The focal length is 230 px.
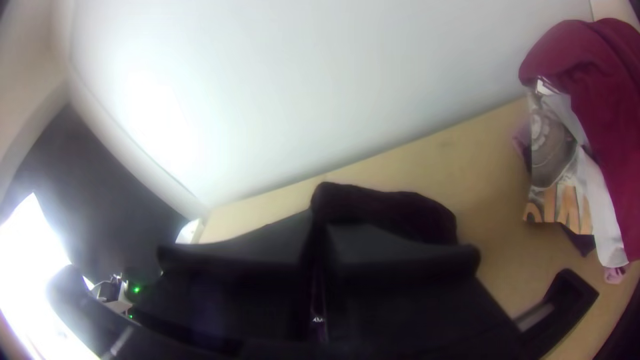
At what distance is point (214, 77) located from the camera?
56.6 cm

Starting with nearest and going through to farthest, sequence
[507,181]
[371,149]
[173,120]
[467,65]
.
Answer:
[507,181], [467,65], [371,149], [173,120]

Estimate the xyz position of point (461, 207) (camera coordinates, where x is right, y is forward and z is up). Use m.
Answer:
(0.209, 0.288, -0.082)

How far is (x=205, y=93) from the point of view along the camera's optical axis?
61.5 cm

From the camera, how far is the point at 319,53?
466mm

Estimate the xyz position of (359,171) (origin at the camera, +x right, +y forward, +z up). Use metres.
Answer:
(0.084, 0.500, -0.040)

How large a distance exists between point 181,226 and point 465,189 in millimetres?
1905

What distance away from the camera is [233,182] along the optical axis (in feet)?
3.06

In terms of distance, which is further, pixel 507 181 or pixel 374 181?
pixel 374 181

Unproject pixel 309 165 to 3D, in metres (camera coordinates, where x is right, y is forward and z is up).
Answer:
(-0.037, 0.735, -0.041)

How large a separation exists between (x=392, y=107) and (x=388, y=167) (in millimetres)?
159

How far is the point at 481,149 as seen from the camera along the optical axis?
1.060 feet

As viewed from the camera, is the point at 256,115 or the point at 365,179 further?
the point at 256,115

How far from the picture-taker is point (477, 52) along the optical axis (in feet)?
1.23

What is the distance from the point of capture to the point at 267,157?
0.76 meters

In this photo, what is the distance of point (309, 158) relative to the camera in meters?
0.71

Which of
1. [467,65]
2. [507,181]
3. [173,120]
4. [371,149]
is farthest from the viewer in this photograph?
[173,120]

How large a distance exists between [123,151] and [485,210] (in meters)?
1.80

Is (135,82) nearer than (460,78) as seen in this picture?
No

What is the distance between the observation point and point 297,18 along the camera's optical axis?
1.364 ft

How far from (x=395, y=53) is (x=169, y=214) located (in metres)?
1.86

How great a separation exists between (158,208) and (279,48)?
65.58 inches

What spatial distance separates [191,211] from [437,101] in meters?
1.61
